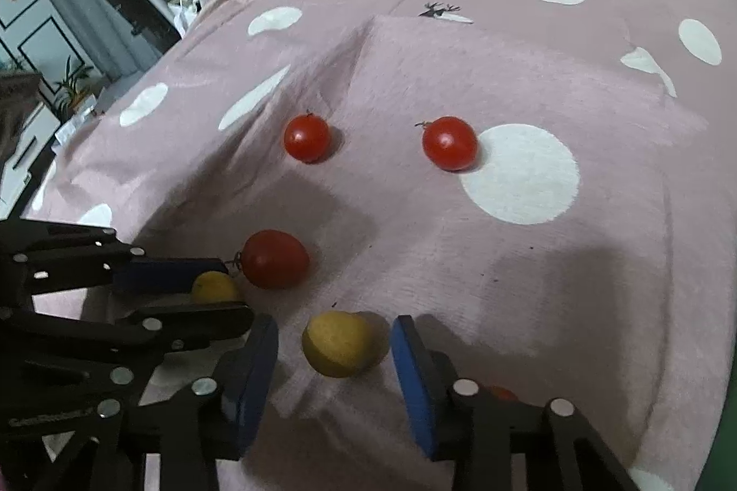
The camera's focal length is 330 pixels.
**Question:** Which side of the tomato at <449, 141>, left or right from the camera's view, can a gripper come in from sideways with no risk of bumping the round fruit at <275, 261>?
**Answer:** right

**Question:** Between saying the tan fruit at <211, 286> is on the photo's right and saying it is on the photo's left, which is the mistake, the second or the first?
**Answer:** the first

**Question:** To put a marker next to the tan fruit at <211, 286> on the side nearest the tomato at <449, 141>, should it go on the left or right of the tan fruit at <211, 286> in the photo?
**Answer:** right

